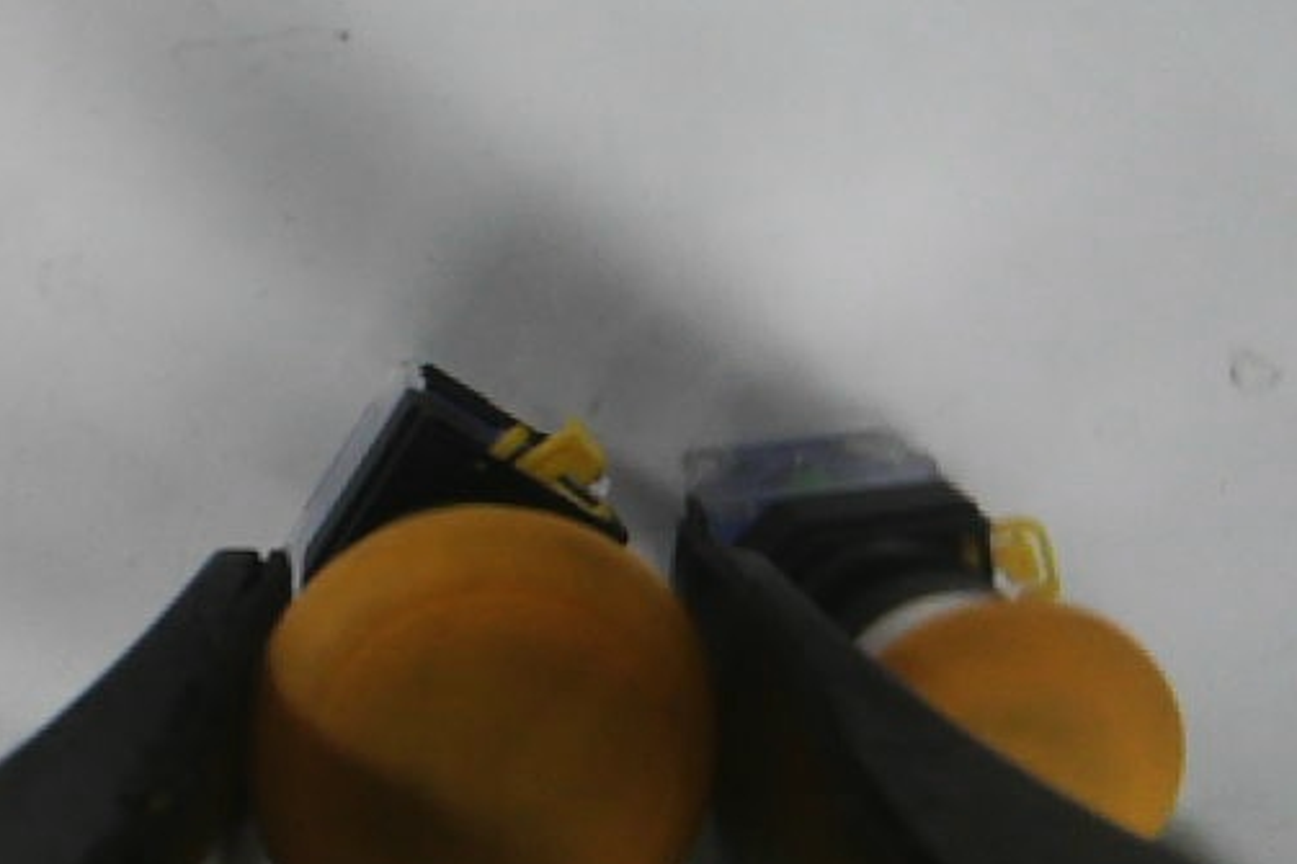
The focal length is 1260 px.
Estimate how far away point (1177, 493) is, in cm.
20.7
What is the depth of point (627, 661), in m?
0.104
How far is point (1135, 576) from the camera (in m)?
0.210
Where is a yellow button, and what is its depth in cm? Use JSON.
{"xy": [483, 751], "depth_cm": 10.2}
